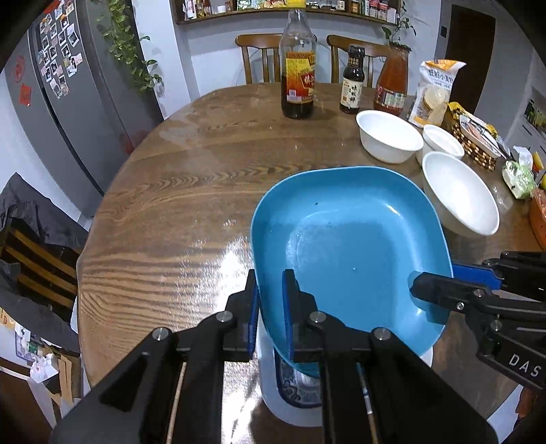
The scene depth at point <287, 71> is 29.1 cm.
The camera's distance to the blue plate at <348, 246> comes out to 13.5 cm.
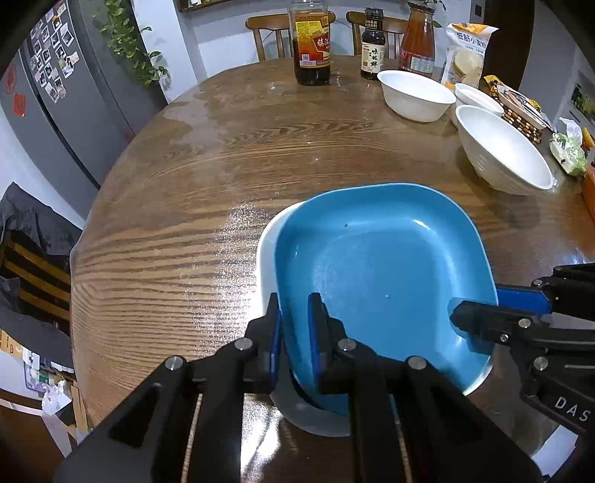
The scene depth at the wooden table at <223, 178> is 21.7 cm.
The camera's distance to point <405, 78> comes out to 25.8 cm.
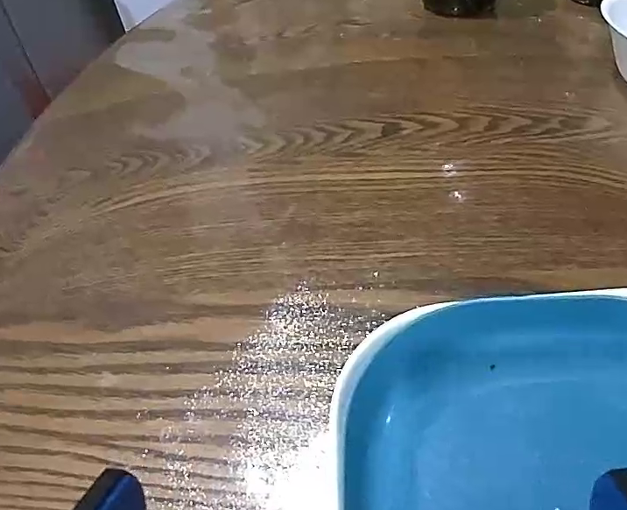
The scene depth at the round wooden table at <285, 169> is 28.7 cm.
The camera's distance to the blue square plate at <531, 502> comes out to 13.8 cm.
